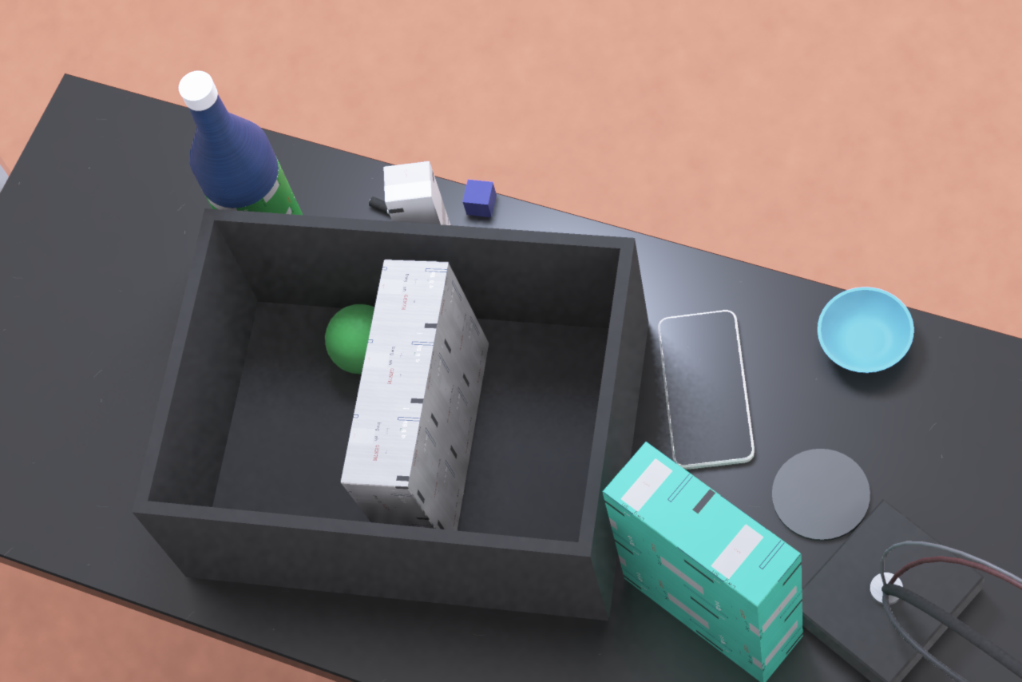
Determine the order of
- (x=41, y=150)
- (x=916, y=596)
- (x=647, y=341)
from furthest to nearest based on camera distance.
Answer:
1. (x=41, y=150)
2. (x=647, y=341)
3. (x=916, y=596)

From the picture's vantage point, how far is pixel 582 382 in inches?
76.97

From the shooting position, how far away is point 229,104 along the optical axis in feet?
10.030

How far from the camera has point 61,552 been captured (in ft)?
6.409

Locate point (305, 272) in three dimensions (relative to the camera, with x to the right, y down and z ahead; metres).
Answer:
(-0.196, -0.065, 1.963)

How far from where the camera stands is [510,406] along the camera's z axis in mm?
1954

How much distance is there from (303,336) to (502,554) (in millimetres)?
393

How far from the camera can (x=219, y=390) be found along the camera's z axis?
194.3 centimetres

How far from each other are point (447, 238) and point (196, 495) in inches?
13.17

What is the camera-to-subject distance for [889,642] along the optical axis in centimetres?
177.6

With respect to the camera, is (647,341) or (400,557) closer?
(400,557)

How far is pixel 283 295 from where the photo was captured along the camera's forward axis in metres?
2.017

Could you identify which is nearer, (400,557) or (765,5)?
(400,557)

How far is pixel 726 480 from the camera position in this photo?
189.6cm

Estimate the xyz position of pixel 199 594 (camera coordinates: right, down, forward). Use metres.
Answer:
(-0.290, 0.236, 1.916)

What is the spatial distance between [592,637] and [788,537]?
0.199 m

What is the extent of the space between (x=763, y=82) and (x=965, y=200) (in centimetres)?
34.0
